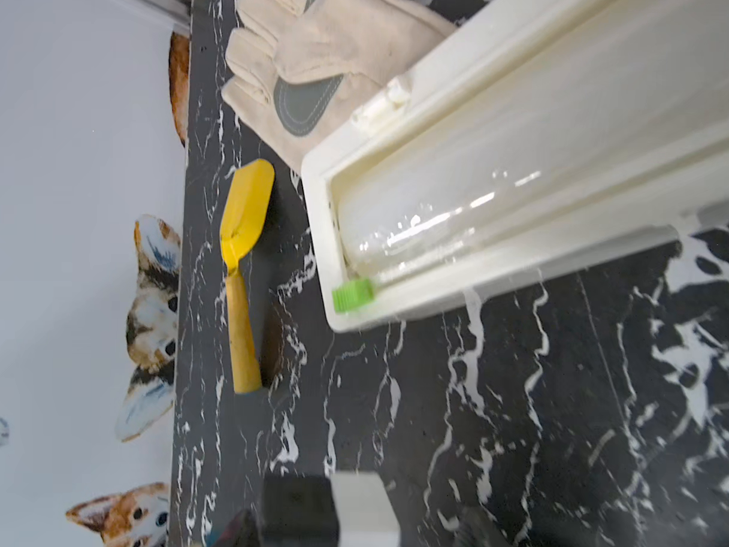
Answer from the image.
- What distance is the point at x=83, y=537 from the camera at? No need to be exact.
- 52 cm
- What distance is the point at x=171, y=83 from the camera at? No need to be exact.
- 53 cm
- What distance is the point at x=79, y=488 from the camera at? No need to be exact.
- 51 cm
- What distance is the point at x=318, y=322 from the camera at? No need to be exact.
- 32 cm
